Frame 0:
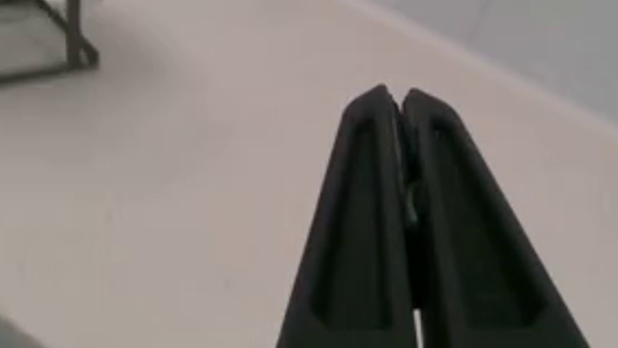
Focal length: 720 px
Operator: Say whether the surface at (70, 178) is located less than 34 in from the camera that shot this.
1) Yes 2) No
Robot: 1
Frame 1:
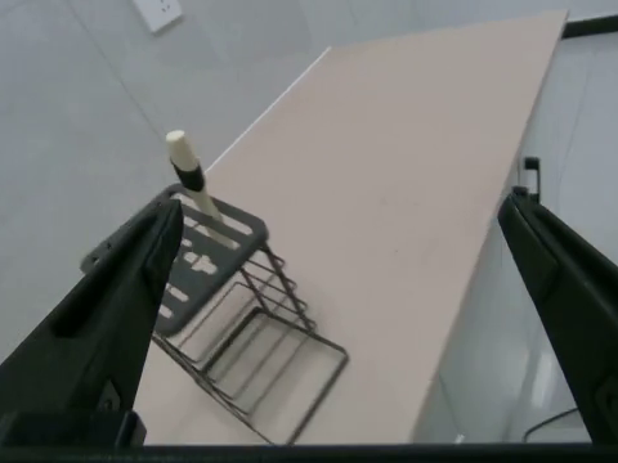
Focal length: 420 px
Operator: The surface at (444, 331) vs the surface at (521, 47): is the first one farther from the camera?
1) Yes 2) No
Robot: 2
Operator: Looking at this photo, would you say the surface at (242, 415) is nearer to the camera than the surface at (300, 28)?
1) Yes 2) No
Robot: 1
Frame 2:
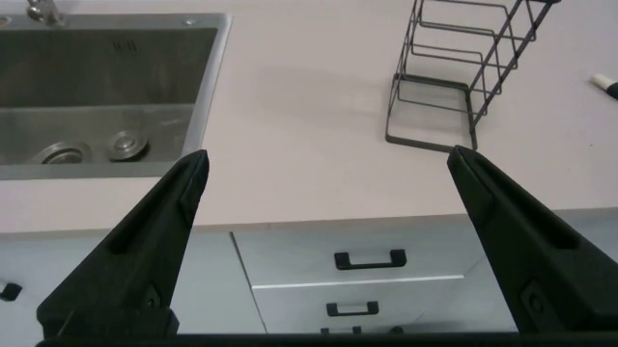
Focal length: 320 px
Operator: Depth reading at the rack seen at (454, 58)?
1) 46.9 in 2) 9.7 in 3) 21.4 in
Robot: 3
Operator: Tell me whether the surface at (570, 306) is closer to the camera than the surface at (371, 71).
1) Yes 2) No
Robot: 1
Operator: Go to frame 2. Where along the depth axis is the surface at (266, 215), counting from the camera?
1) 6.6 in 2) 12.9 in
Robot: 2
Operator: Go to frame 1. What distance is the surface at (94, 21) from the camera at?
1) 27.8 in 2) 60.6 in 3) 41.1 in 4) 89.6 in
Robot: 1
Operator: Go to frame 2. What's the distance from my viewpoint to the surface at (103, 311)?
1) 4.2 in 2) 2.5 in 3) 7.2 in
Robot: 2
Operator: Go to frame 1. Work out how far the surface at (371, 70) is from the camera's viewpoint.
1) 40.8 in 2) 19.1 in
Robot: 1
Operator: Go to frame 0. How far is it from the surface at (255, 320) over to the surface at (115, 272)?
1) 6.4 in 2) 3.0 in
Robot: 2
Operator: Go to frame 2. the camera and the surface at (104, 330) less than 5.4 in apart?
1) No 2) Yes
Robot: 2
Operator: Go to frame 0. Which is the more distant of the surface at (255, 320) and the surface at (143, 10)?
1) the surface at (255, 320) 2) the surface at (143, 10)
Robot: 2
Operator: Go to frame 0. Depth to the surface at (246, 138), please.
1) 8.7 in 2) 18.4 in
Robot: 2
